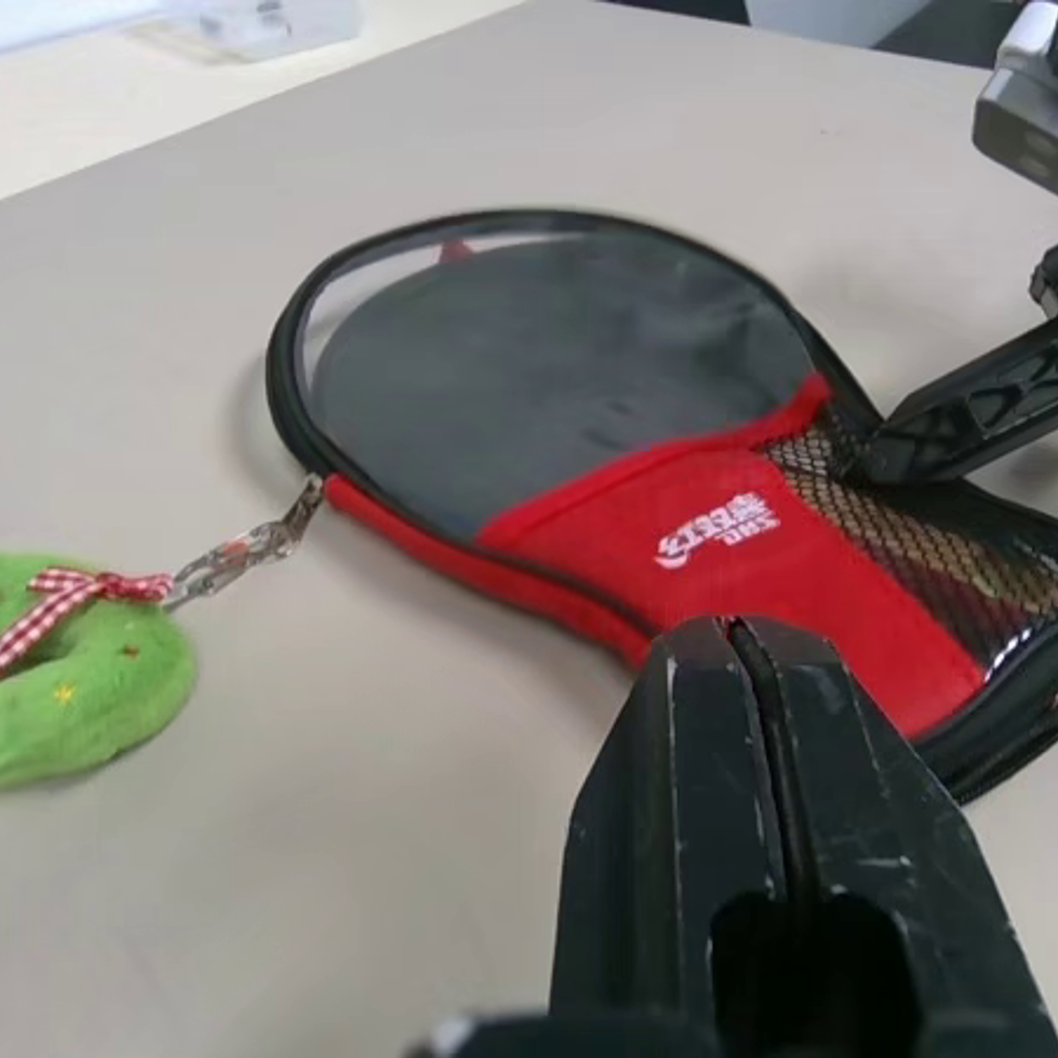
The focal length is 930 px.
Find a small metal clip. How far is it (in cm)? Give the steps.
Location: (266, 541)
Edges: (168, 610), (321, 500)
Apparent size = √((321 − 168)² + (610 − 500)²) = 188 px
Physical size ≈ 5.2 cm
Depth = focal length × physical size ÷ apparent size = 930 × 5.2 ÷ 188 = 25.7 cm
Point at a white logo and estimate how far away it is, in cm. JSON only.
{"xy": [741, 518], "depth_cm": 24.7}
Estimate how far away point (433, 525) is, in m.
0.25
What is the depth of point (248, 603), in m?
0.25
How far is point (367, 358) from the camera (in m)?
0.32
